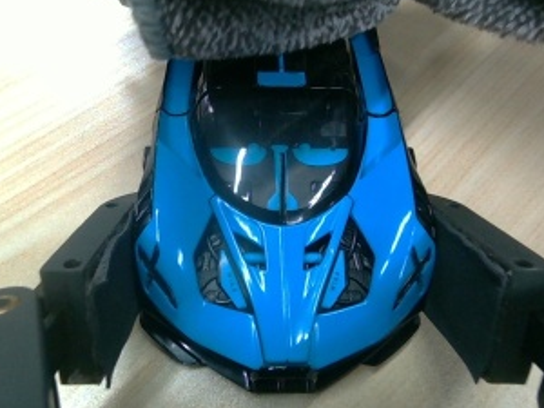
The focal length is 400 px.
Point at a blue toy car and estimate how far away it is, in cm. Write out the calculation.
Location: (283, 223)
Endpoints: (135, 241), (426, 198)
Span in pixels = sqrt((426 - 135)^2 + (241 - 198)^2) = 294 px
Physical span: about 6.0 cm
Distance from the camera = focal length * physical span / span in pixels = 400 * 6.0 / 294 = 8.2 cm
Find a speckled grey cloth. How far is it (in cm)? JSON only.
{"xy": [205, 17], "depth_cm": 7.6}
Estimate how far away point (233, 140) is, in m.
0.09
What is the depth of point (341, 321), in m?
0.07
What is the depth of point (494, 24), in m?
0.09
